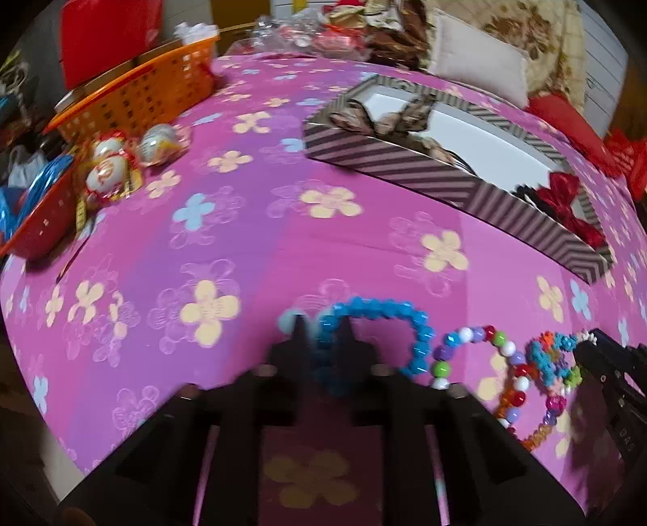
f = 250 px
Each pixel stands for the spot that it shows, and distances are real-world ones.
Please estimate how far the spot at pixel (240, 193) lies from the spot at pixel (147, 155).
About 13.0 cm.

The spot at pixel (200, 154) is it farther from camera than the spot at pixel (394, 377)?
Yes.

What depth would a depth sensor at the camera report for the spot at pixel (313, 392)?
About 11.3 cm.

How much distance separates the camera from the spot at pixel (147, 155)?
About 19.8 cm.

